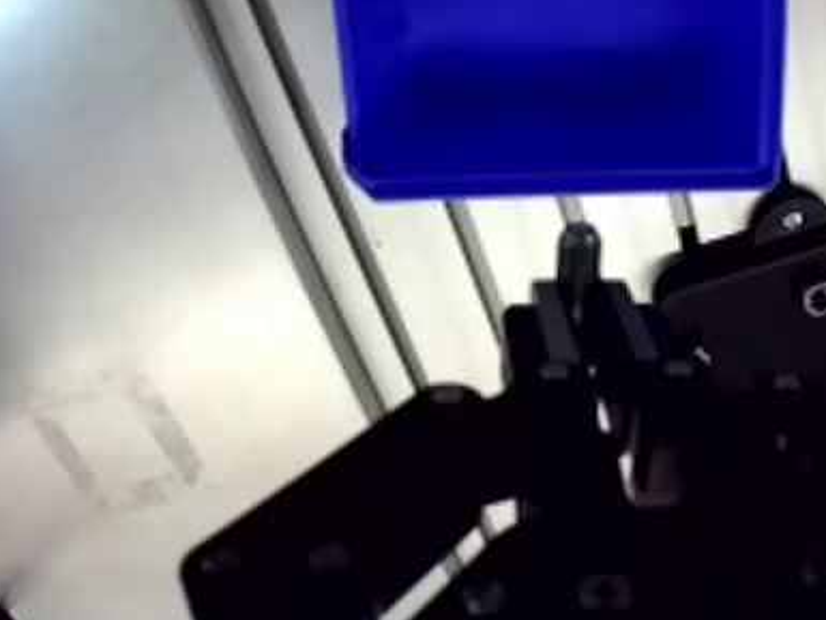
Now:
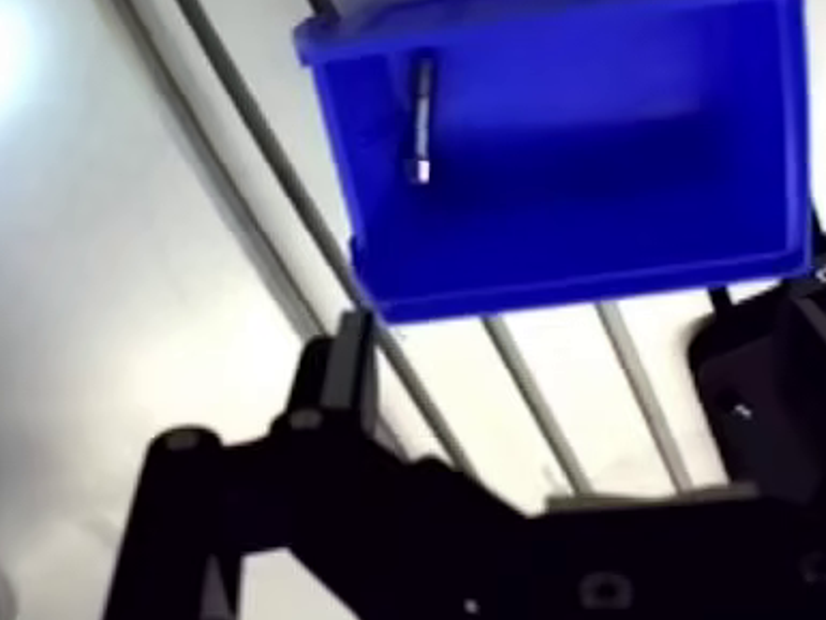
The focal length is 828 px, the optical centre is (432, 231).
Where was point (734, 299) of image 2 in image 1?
[703, 239]
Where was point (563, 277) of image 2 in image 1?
[544, 172]
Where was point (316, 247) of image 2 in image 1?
[306, 147]
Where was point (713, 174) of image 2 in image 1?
[690, 106]
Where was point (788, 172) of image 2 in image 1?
[762, 90]
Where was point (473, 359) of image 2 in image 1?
[445, 274]
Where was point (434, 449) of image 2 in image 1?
[397, 368]
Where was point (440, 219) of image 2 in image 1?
[430, 122]
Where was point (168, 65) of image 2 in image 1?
out of view
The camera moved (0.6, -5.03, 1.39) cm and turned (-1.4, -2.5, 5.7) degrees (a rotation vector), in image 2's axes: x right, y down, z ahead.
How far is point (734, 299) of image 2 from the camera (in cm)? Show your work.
In image 1: (703, 239)
Lens distortion: too large to triangulate
Depth ≈ 35.7 cm
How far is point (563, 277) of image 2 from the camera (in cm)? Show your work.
In image 1: (544, 172)
Lens distortion: small
Without the rotation = (544, 172) rotated by (1.4, 2.5, -5.7) degrees = (574, 138)
Parallax in y = 138 − 277 = -139 px
Pixels from centre = 138 − 231 = -93 px
Depth = (focal length × move down − pixels from centre × move ahead) / parallax = (828 × (-5.03) − (-93) × 1.39) / (-139) = (-4164.84 − (-129.27)) / (-139) = -4035.57 / (-139) = 29.0 cm
